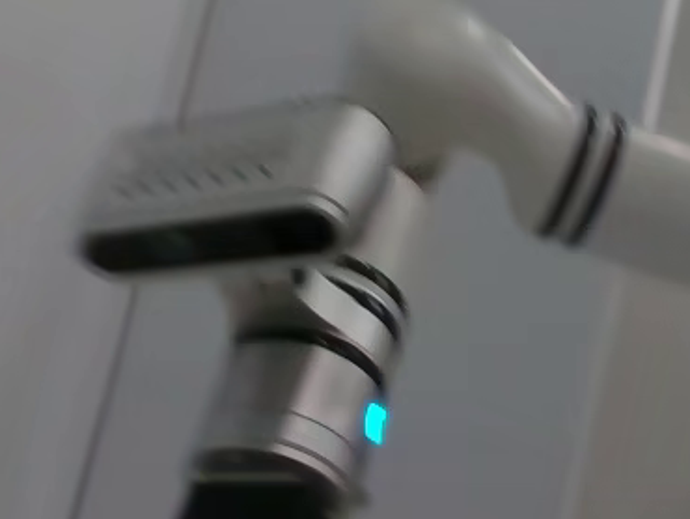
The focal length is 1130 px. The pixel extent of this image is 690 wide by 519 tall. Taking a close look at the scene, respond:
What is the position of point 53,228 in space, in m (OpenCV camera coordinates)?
(-0.210, -0.022, 0.821)

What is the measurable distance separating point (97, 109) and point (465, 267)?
30.4 centimetres

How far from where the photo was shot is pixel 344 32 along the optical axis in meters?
0.95

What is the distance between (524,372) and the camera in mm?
863

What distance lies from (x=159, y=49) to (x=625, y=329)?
3.277 ft

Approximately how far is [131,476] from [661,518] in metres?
0.98

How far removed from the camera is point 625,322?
1700 millimetres

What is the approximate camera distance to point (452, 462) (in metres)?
0.86

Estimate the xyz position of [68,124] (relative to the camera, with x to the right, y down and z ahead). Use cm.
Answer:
(-19.8, -9.6, 81.9)

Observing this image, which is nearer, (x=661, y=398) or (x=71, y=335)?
(x=71, y=335)

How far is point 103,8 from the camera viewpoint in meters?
0.84

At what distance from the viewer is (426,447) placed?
862 mm

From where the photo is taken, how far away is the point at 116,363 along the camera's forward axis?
0.92 metres

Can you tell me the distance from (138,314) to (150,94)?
17.8cm

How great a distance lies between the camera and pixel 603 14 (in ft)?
3.02

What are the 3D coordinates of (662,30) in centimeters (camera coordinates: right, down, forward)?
(25.0, -18.0, 91.4)

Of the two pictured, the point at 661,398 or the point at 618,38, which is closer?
the point at 618,38

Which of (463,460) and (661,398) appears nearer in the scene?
(463,460)

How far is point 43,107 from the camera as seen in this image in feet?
2.59

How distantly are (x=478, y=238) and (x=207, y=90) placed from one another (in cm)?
26.1

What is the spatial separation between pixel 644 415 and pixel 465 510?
88.8cm
